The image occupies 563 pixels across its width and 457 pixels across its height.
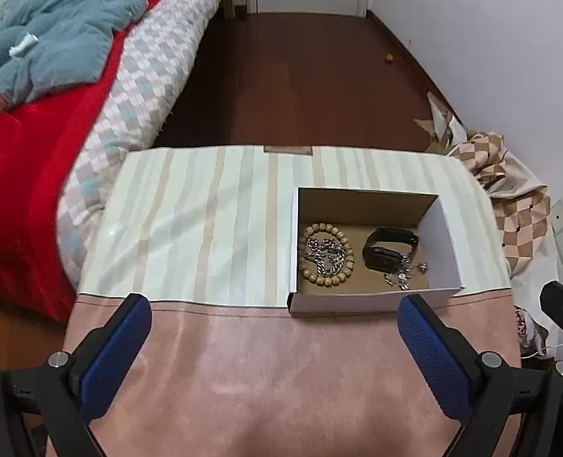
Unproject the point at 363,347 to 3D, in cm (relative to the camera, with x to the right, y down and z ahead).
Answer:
(8.7, 12.7, 29.4)

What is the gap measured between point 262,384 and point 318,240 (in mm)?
178

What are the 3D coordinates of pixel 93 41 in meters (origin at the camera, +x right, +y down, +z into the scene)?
(-0.416, -0.407, 0.466)

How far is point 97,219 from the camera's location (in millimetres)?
367

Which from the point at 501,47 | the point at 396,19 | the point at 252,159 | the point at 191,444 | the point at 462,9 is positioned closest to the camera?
the point at 191,444

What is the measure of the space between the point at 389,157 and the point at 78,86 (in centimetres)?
60.9

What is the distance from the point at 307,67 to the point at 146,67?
1040 millimetres

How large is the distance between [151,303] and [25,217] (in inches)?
9.12

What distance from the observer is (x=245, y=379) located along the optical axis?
27.4cm

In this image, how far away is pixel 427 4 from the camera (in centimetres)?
106.3

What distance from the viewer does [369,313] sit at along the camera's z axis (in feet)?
1.02

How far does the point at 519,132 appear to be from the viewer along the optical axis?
729 mm

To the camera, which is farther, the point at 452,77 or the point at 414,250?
the point at 452,77

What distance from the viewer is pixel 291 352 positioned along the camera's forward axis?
29.0cm

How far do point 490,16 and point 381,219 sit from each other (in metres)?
1.05

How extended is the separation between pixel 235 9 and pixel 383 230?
2202mm

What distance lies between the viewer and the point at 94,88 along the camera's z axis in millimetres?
455

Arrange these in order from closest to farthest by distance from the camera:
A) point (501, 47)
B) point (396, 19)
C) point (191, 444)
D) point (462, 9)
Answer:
1. point (191, 444)
2. point (501, 47)
3. point (462, 9)
4. point (396, 19)

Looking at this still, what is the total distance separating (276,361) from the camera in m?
0.28

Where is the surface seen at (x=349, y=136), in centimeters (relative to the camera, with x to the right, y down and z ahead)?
(26.5, -35.2, 109.5)

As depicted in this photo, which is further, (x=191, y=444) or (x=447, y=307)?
(x=447, y=307)

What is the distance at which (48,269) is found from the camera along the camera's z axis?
0.34 m

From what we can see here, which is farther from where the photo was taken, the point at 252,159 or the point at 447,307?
the point at 252,159
